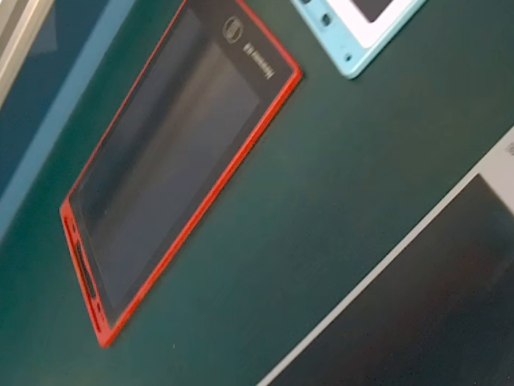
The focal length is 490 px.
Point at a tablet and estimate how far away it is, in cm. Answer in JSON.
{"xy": [220, 76], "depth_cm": 31.2}
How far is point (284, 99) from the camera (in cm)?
27.2
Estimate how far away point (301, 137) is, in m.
0.261
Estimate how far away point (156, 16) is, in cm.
37.6
